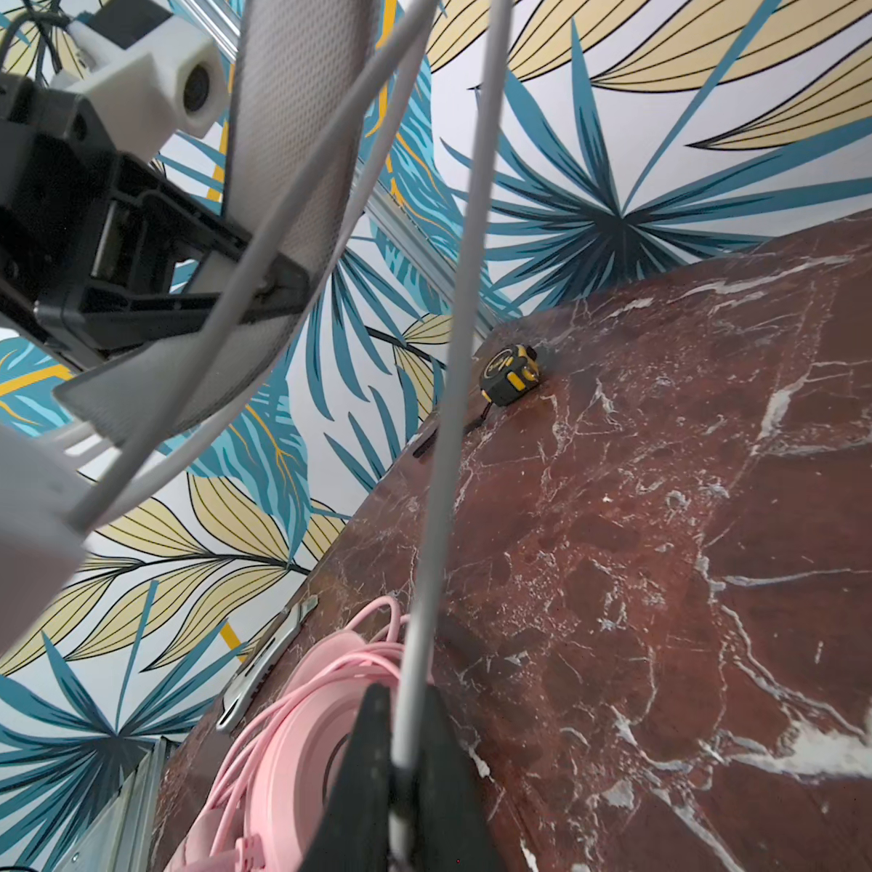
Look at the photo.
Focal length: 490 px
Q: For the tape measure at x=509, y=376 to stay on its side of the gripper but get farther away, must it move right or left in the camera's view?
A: right
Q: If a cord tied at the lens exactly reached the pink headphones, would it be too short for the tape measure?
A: yes
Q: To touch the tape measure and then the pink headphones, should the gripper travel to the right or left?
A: left
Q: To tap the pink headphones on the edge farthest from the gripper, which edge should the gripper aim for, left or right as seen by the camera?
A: left
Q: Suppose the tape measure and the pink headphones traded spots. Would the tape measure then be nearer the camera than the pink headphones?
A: yes
